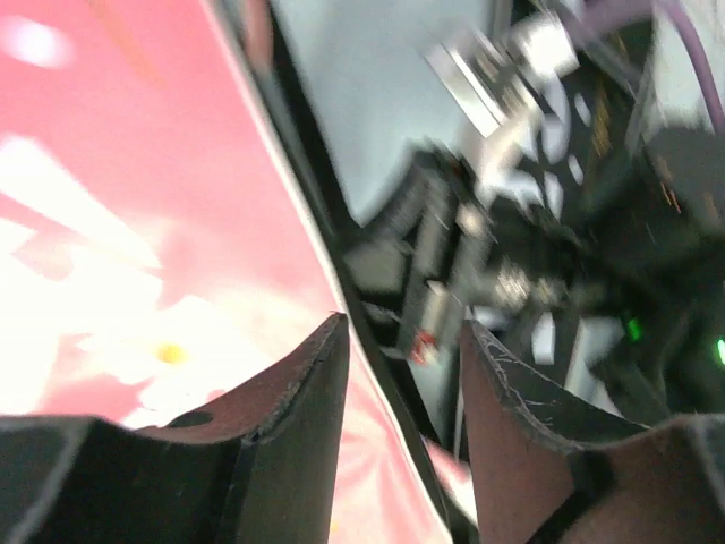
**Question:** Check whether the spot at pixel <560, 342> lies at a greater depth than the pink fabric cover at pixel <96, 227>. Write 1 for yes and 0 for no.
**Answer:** 1

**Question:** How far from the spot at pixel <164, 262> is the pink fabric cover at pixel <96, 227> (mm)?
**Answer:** Around 35 mm, point to point.

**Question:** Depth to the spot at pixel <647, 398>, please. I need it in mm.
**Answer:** Approximately 220 mm.

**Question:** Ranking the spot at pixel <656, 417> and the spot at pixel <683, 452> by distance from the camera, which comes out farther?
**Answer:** I'd go with the spot at pixel <656, 417>.

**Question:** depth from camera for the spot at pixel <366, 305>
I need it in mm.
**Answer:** Around 260 mm.

